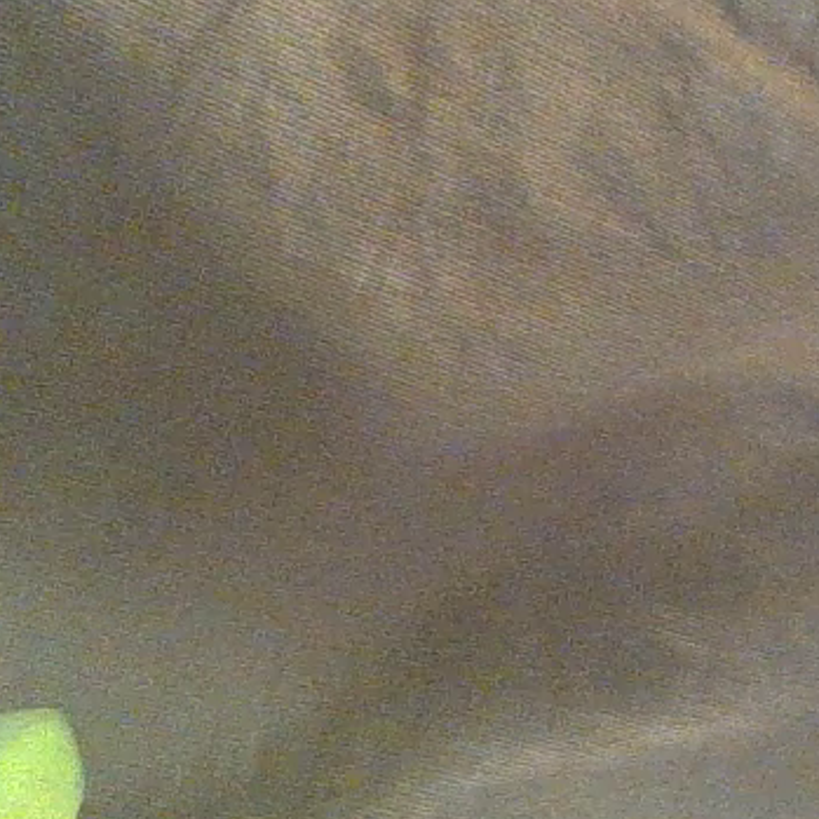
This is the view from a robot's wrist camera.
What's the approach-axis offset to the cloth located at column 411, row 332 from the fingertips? The remaining forward travel before the fingers are even with the cloth is 6.9cm.
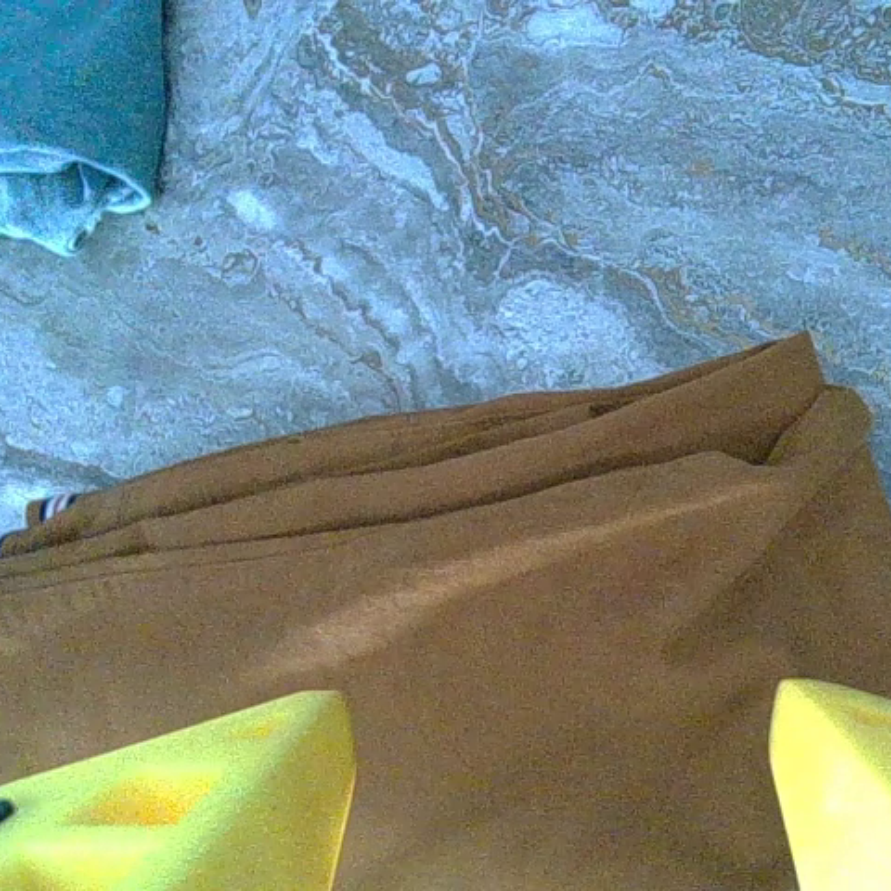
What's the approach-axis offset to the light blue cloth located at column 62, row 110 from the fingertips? The remaining forward travel before the fingers are even with the light blue cloth located at column 62, row 110 is 27.3cm.
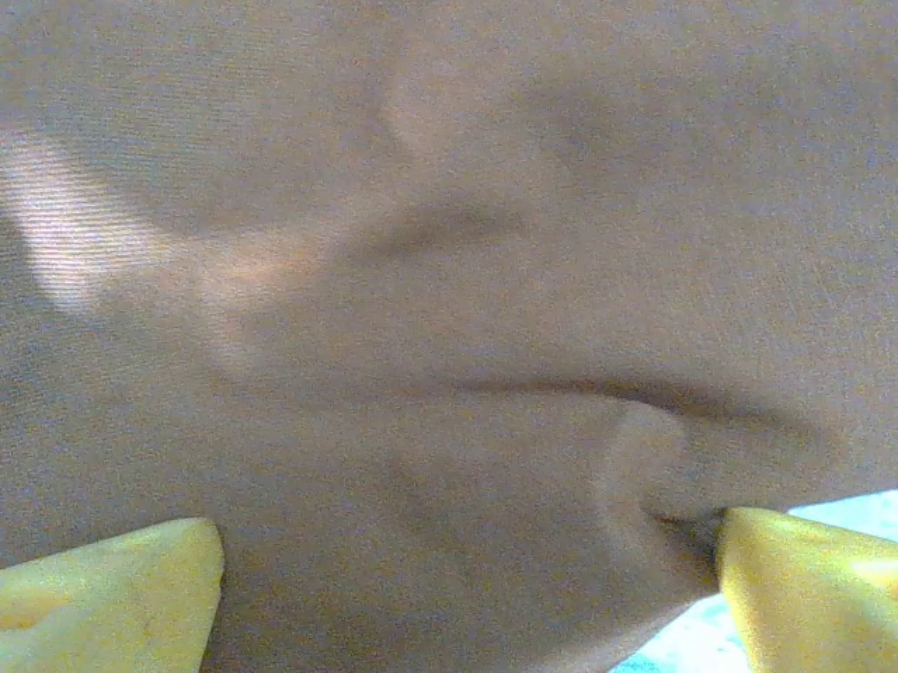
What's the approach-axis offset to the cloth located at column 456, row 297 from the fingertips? The remaining forward travel before the fingers are even with the cloth is 1.9cm.
